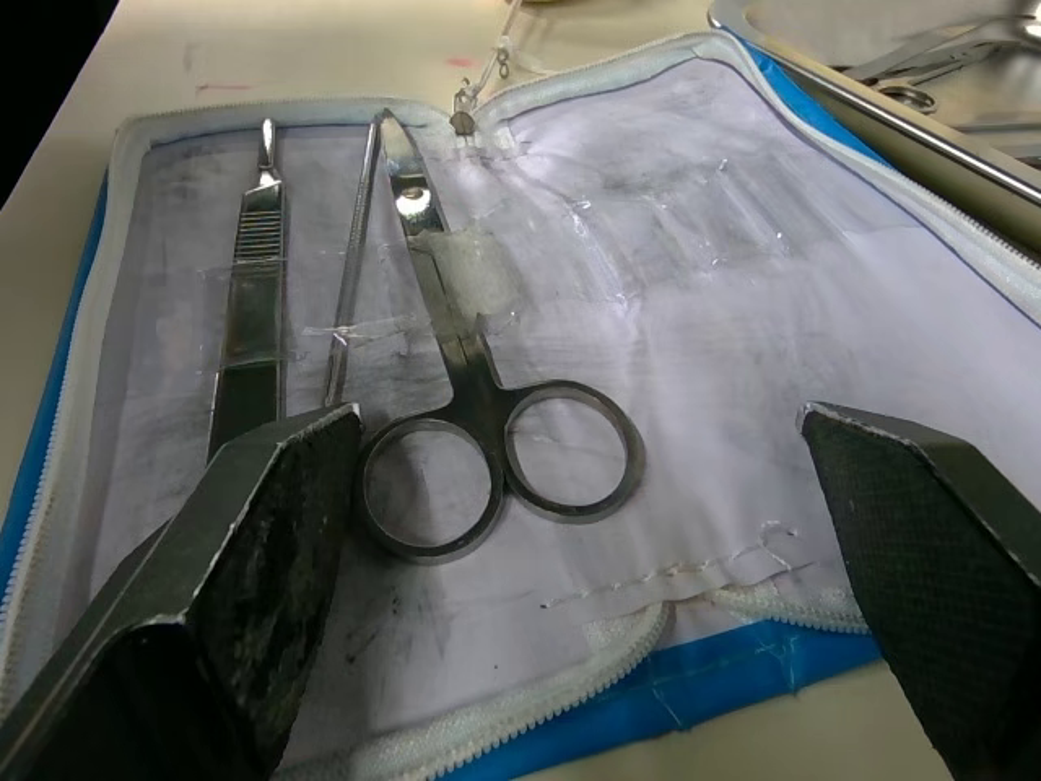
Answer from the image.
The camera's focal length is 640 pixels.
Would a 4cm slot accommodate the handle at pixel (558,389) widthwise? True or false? True.
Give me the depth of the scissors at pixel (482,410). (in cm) 10.5cm.
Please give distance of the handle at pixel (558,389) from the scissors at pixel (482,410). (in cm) 1.4cm.
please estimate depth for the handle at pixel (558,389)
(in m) 0.108m.
